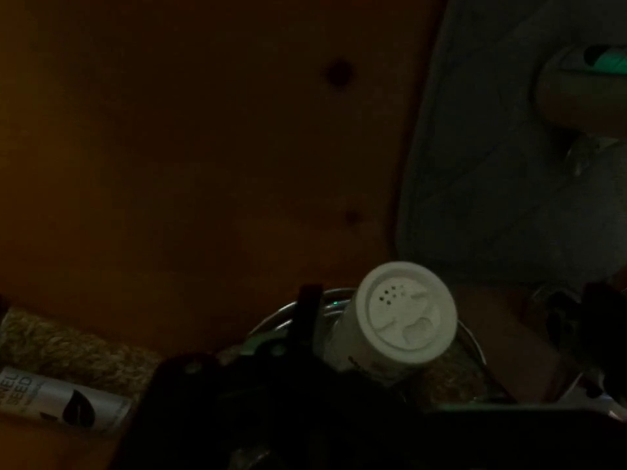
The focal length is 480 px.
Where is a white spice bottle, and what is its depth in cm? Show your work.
Pixel: (395, 328)
Edges: (351, 299), (438, 355)
Size in the image = sqrt((438 - 351)^2 + (355 - 299)^2) = 103 px
Physical size ≈ 3.8 cm
Distance = focal length * physical size / size in the image = 480 * 3.8 / 103 = 17.7 cm
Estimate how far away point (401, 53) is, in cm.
23.9
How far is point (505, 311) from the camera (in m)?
0.34
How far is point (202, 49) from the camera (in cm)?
20.4
